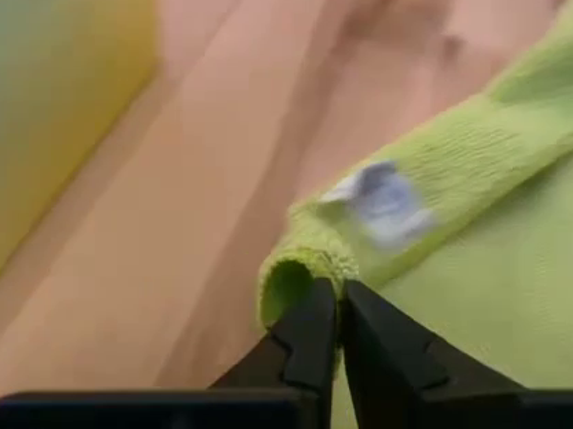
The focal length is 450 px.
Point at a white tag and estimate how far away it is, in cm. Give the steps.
Location: (377, 190)
Edge pixels: (352, 175), (408, 242)
Apparent size = √((408 - 352)² + (242 - 175)²) = 87 px
True size ≈ 2.7 cm
Depth = focal length × true size / apparent size = 450 × 2.7 / 87 = 14.0 cm
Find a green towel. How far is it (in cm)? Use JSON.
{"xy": [565, 277], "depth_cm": 14.6}
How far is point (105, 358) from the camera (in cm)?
12.5
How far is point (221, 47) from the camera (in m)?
0.183
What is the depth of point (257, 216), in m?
0.150
